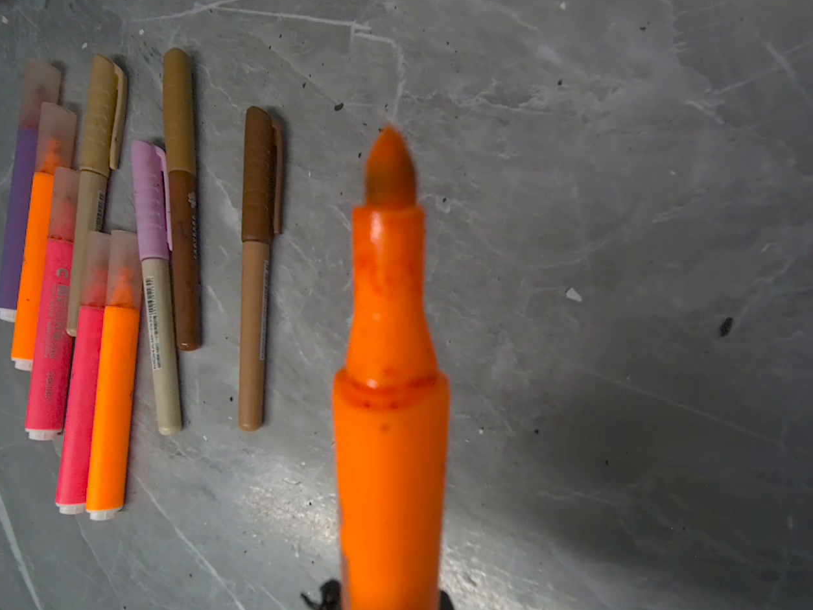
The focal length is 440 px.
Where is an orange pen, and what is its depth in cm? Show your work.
Pixel: (120, 323)
Edge pixels: (103, 519), (129, 233)
Apparent size = sqrt((129 - 103)^2 + (519 - 233)^2) = 287 px
Actual size ≈ 13.2 cm
Distance from the camera = focal length * actual size / apparent size = 440 * 13.2 / 287 = 20.2 cm
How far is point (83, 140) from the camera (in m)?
0.226
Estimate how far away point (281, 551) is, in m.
0.197
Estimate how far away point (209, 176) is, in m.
0.216
